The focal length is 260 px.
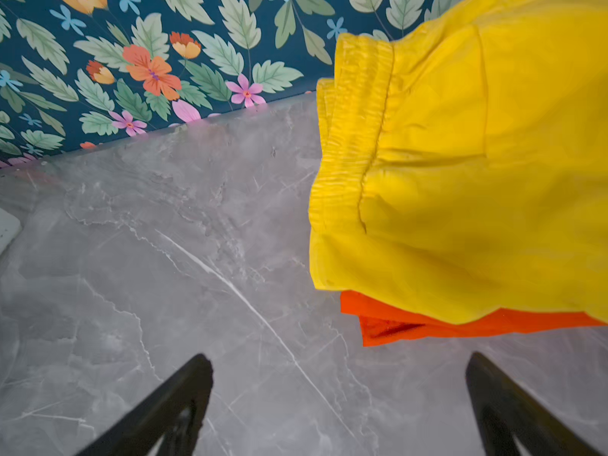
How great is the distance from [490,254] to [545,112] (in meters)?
0.112

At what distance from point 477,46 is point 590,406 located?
0.267m

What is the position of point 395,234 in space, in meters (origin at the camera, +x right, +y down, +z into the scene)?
(0.072, 0.004, 0.190)

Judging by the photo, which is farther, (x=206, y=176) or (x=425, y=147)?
(x=206, y=176)

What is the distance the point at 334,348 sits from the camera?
0.795 ft

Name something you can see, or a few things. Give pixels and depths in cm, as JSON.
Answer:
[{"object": "orange shorts", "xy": [400, 325], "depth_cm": 22.0}, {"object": "yellow shorts", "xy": [507, 178], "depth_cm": 16.3}]

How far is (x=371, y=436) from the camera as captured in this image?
207 millimetres

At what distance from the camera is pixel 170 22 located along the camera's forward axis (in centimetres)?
35.1

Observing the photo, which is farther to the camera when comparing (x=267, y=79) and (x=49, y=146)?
(x=49, y=146)

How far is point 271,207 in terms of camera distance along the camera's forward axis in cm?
33.2

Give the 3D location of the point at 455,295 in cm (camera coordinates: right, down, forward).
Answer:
(11.5, 4.8, 18.1)

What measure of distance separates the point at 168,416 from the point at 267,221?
256 mm

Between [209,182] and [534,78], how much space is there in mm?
381

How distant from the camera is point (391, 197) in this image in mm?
184

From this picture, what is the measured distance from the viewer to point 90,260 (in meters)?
0.413

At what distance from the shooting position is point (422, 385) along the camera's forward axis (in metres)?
0.205

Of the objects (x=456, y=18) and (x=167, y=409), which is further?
(x=456, y=18)

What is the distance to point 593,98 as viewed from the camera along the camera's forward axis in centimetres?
14.9
